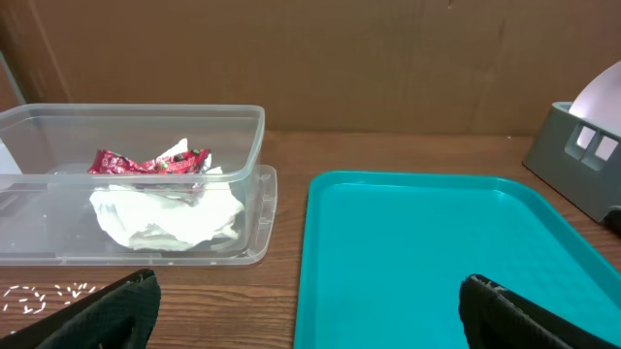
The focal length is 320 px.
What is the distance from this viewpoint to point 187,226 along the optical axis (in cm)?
31.7

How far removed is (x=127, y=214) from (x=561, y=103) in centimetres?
60.5

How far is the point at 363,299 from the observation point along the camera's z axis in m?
0.29

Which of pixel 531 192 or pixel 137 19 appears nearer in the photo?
pixel 531 192

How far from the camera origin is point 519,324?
7.0 cm

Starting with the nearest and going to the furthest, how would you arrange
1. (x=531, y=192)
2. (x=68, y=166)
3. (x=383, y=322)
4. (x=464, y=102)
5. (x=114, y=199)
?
(x=383, y=322), (x=114, y=199), (x=531, y=192), (x=68, y=166), (x=464, y=102)

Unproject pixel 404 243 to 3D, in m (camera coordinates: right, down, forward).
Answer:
(0.102, 0.075, 0.349)

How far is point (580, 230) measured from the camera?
38.4 cm

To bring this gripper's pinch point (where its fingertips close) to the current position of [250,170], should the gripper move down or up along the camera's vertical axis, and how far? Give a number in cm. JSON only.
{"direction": "up", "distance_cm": 3.9}

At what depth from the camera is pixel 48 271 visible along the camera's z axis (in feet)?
0.99

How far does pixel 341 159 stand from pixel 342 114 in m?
0.12

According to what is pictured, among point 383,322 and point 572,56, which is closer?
point 383,322

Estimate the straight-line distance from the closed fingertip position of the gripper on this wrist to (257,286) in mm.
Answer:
219

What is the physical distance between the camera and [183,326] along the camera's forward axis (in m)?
0.26

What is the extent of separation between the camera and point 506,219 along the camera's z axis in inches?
15.30

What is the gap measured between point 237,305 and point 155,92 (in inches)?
17.97

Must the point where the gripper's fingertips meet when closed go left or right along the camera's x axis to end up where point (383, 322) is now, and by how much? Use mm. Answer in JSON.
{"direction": "right", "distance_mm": 62}

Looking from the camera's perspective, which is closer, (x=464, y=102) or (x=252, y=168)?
(x=252, y=168)

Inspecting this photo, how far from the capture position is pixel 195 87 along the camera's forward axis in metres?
0.57

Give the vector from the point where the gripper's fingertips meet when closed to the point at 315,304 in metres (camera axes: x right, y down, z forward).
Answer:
(0.004, 0.081, 0.184)

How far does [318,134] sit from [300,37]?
17.4cm

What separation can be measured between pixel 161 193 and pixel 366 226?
0.23 m

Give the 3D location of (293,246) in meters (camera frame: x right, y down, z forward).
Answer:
(-0.020, 0.077, 0.344)

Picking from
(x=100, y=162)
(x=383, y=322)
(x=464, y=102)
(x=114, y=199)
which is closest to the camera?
(x=383, y=322)

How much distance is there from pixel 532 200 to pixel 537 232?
0.06 m

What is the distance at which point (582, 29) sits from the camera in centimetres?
52.2

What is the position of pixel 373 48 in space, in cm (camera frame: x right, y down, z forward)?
(10.4, -21.6, 53.3)
